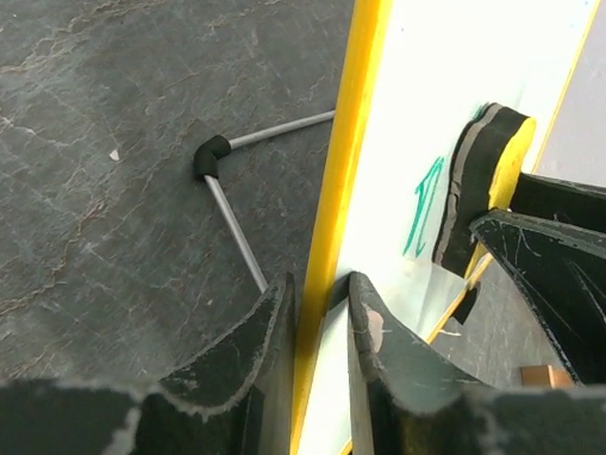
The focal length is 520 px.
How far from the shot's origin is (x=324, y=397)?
162mm

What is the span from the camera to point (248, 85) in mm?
284

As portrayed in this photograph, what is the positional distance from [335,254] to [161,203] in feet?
0.39

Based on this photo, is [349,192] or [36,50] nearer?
[349,192]

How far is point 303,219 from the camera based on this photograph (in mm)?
287

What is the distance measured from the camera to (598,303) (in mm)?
178

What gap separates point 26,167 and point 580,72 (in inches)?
24.93

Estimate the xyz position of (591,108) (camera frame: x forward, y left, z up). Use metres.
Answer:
(0.618, -0.358, 0.147)

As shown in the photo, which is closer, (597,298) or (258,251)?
(597,298)

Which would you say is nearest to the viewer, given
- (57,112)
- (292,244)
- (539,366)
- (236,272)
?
(57,112)

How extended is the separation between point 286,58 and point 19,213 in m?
0.19

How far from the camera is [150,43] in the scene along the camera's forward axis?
0.24m

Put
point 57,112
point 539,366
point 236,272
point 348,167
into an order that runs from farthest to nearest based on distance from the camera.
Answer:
1. point 539,366
2. point 236,272
3. point 57,112
4. point 348,167

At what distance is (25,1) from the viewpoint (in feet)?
0.66

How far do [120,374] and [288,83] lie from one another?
194mm

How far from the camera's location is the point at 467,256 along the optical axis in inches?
8.35

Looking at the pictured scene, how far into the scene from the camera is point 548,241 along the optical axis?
0.587 feet

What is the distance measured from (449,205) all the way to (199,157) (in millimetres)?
117

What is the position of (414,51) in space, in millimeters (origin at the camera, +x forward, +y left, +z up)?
(119, -26, 41)

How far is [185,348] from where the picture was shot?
0.21 meters

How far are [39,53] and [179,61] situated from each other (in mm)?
67

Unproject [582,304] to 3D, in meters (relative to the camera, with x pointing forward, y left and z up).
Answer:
(0.182, -0.102, -0.028)

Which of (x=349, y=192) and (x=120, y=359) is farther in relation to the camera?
(x=120, y=359)
